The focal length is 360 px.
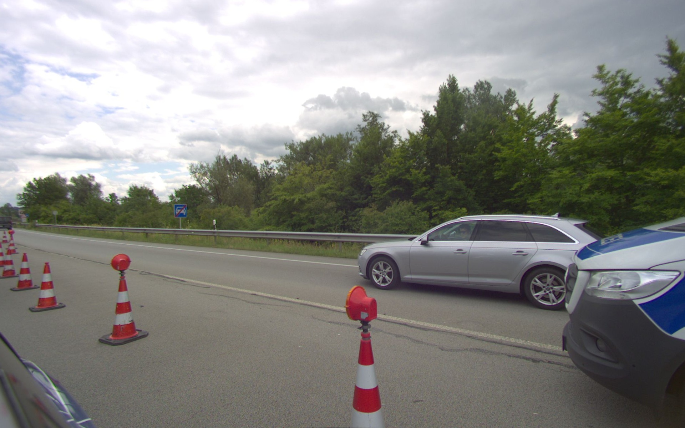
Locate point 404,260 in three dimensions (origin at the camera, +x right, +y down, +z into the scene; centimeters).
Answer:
(128, 89, 676)

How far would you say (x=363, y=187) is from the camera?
21.8 metres

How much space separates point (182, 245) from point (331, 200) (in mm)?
8786

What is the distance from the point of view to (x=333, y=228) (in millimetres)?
18208

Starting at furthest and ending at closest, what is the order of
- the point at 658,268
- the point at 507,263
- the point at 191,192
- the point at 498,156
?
1. the point at 191,192
2. the point at 498,156
3. the point at 507,263
4. the point at 658,268

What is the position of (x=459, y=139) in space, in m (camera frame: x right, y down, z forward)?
(6.64, -3.84, 19.28)

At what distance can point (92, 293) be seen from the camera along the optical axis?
713cm

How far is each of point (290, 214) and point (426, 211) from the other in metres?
9.44

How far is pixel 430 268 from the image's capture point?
20.9ft

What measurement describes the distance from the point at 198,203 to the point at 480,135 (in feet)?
135

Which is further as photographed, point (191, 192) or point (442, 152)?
point (191, 192)

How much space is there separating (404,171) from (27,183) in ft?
277

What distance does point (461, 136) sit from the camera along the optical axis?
1883cm

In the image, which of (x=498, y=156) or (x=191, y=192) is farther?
(x=191, y=192)

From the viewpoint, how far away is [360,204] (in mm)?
20280

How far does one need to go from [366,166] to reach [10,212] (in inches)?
2762

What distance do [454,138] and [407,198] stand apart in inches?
157

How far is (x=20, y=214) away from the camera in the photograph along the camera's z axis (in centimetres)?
7446

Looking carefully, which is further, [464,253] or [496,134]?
[496,134]

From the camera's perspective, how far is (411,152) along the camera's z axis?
58.2ft

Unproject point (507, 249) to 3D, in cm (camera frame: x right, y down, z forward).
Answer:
(273, 57, 570)

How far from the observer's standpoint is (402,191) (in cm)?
2112

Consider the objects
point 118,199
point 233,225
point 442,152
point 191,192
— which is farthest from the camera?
point 118,199
